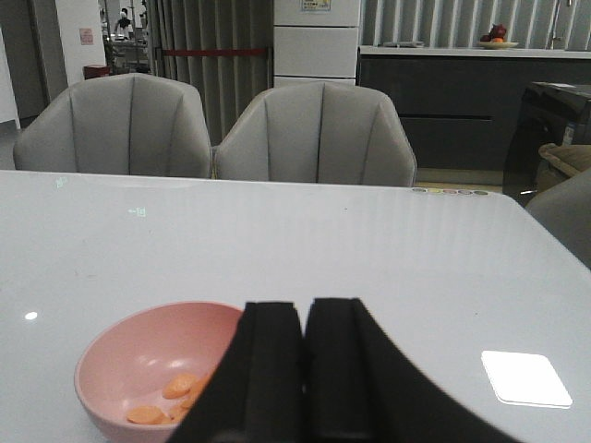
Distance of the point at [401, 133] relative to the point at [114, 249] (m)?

approximately 0.703 meters

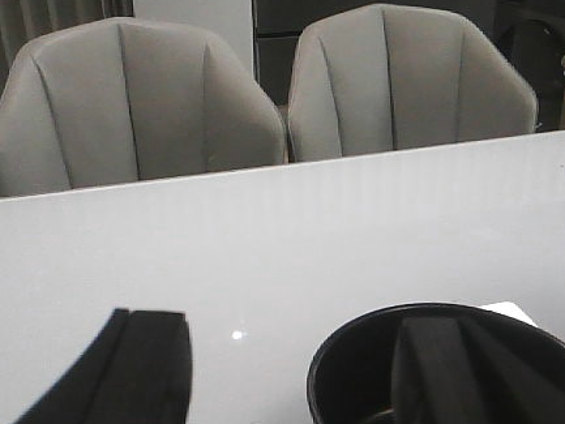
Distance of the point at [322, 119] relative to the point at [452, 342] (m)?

approximately 1.073 meters

